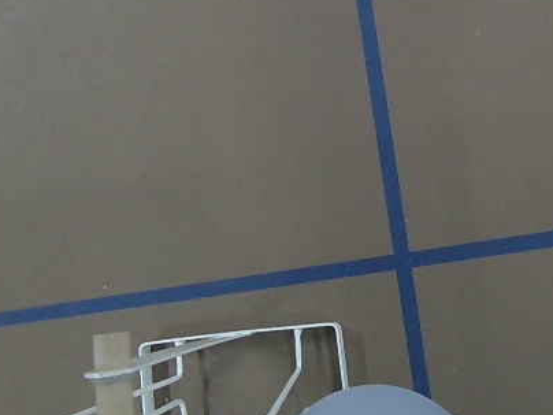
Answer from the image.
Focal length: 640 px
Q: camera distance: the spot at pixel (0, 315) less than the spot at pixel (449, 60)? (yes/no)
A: No.
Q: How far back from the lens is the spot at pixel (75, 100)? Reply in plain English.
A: The distance between the lens and the spot at pixel (75, 100) is 467 millimeters.
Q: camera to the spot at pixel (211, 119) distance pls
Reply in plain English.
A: Measured from the camera, the spot at pixel (211, 119) is 438 millimeters away.
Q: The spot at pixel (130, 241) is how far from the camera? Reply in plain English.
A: The camera is separated from the spot at pixel (130, 241) by 443 millimeters.
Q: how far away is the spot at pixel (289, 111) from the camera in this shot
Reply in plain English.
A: The camera depth at the spot at pixel (289, 111) is 424 millimeters.
